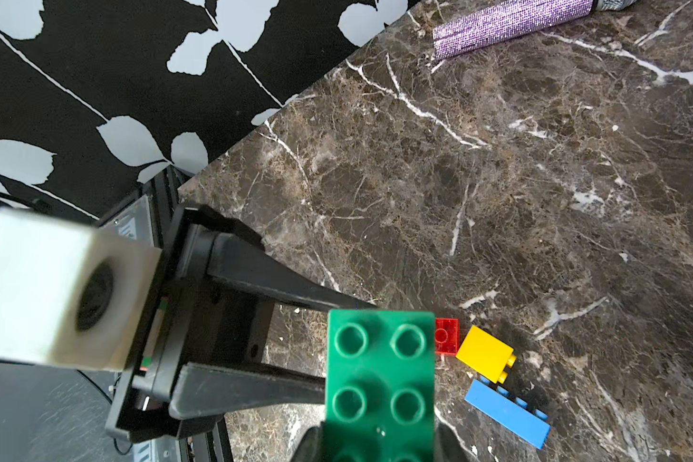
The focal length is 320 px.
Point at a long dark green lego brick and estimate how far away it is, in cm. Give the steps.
Pixel: (379, 426)
Edge pixels: (324, 423), (433, 425)
Apparent size = sqrt((433 - 324)^2 + (425 - 423)^2) = 109 px
True size ≈ 3.0 cm
Distance from the camera = focal length * true size / apparent size = 320 * 3.0 / 109 = 8.8 cm
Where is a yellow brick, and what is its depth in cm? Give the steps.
Pixel: (486, 354)
Edge pixels: (476, 371), (496, 339)
Apparent size = sqrt((496 - 476)^2 + (371 - 339)^2) = 38 px
True size ≈ 3.2 cm
Distance from the camera = focal length * true size / apparent size = 320 * 3.2 / 38 = 26.9 cm
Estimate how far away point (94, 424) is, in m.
0.440
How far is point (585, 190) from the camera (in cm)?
32.8
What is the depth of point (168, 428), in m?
0.147
